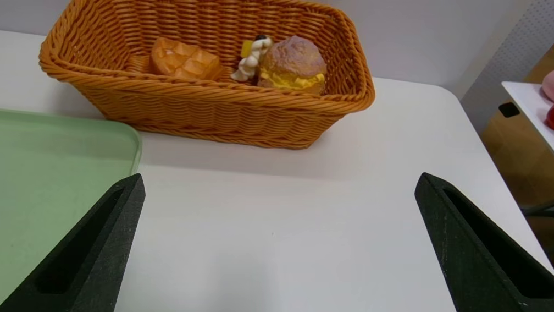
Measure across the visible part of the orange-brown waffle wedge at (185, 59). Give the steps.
Physical size ≈ 7.7 cm
Opposite edges: (151, 54), (221, 66)
Size in pixels = √((221 − 151)² + (66 − 54)²) = 71 px
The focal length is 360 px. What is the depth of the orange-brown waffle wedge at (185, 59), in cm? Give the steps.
Distance = focal length × physical size / size in pixels = 360 × 7.7 / 71 = 39.0 cm
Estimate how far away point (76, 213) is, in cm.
30.6
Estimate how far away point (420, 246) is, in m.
0.334
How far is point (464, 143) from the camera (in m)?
0.445
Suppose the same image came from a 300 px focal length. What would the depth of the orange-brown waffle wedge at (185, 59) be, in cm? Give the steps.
Distance = focal length × physical size / size in pixels = 300 × 7.7 / 71 = 32.5 cm
